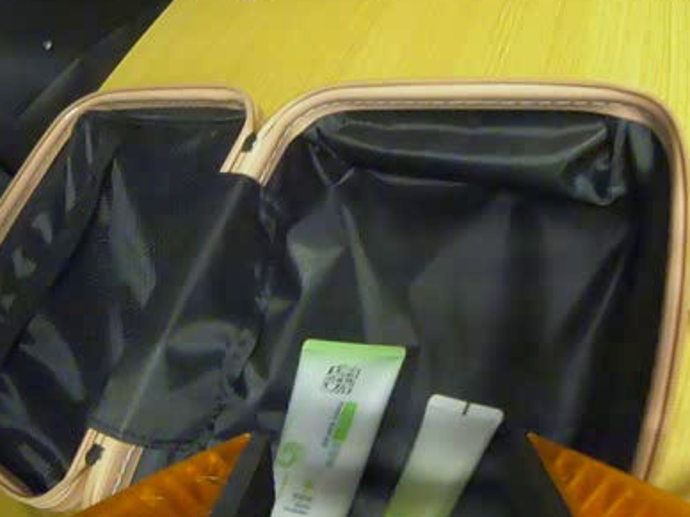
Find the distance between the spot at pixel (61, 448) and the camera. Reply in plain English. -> The range from the camera to the spot at pixel (61, 448) is 28.0 centimetres.
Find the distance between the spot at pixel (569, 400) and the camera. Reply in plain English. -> The range from the camera to the spot at pixel (569, 400) is 23.4 centimetres.
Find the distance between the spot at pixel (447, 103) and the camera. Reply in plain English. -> The range from the camera to the spot at pixel (447, 103) is 28.1 centimetres.
